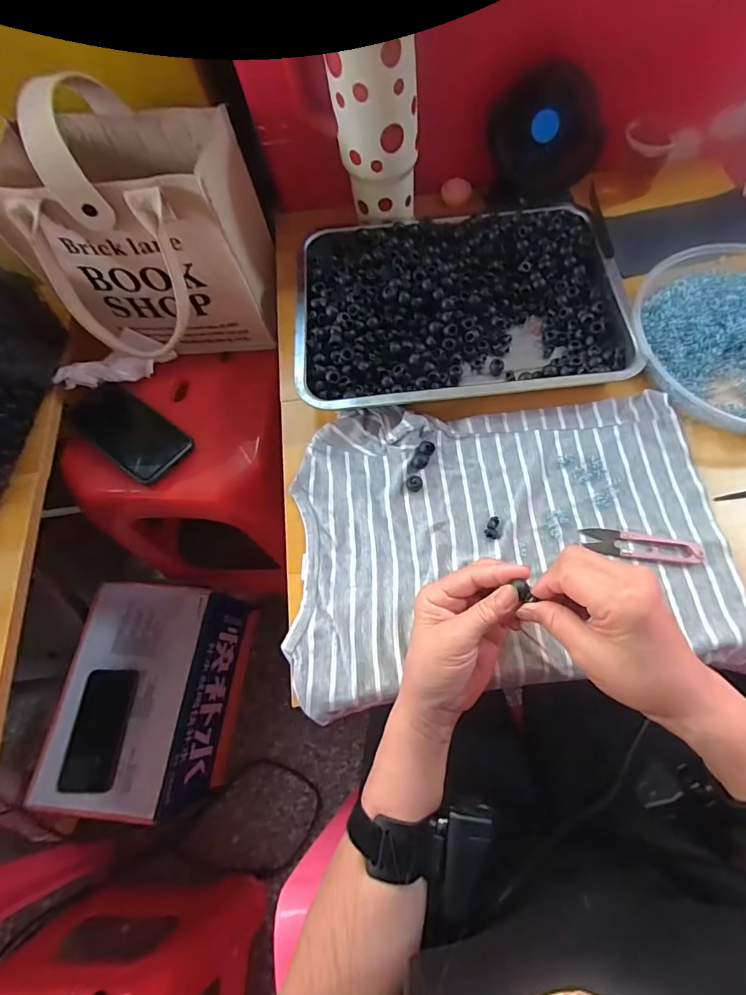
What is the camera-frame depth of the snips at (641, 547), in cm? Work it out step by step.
Edge pixels: (582, 539), (704, 557)
Physical size across the view ~ 10.9 cm
Size in pixels = sqrt((704 - 582)**2 + (557 - 539)**2) = 123 px
Focal length ~ 460 px
Depth = focal length * physical size / size in pixels = 460 * 10.9 / 123 = 40.8 cm
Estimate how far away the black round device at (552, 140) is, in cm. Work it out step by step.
Edge pixels: (546, 59), (546, 202)
Physical size across the view ~ 15.6 cm
Size in pixels = 202 - 59 = 143 px
Depth = focal length * physical size / size in pixels = 460 * 15.6 / 143 = 50.2 cm
